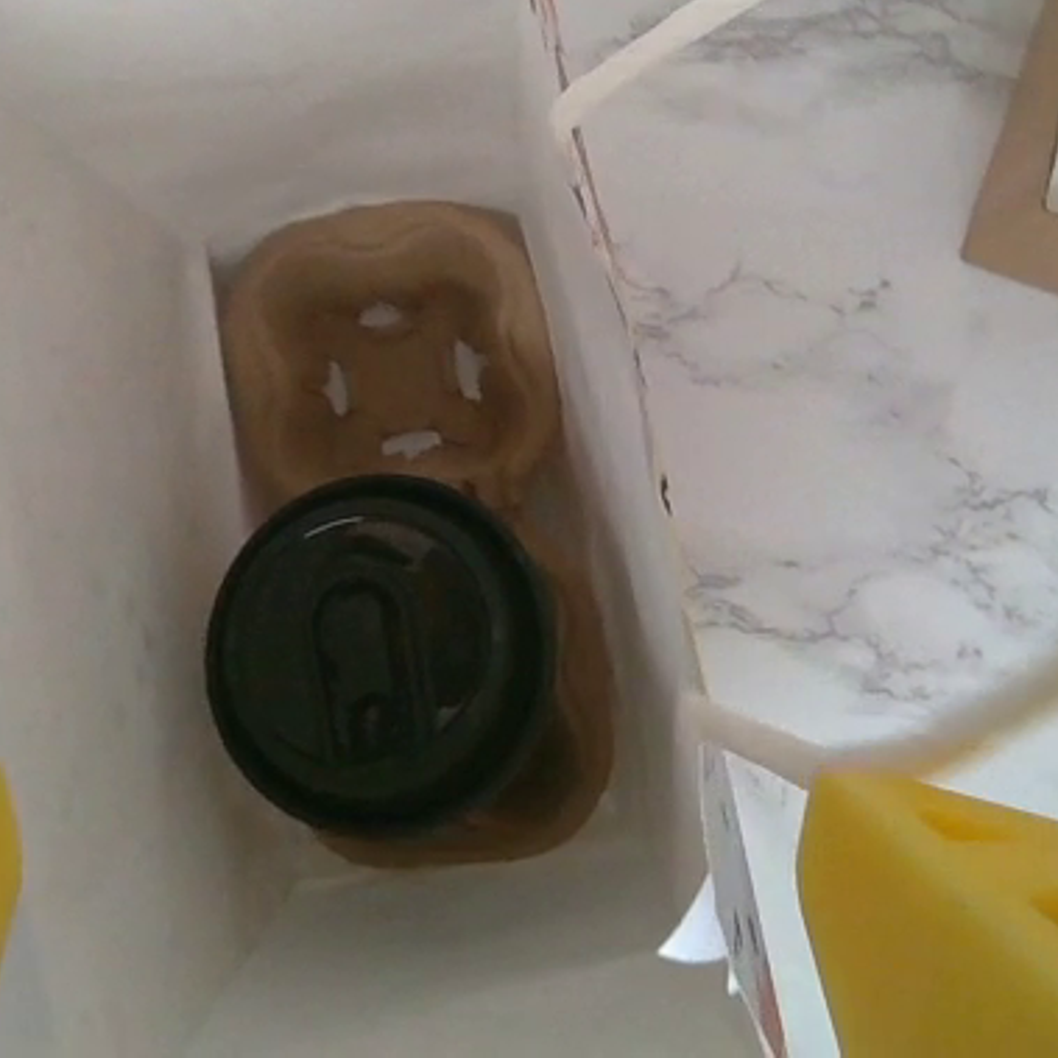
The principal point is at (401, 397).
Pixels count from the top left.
Compute the position of the coffee relative to the camera in centimeters. Axis convention: x right, y up, z backward.
Answer: (-0.5, -6.0, -25.8)
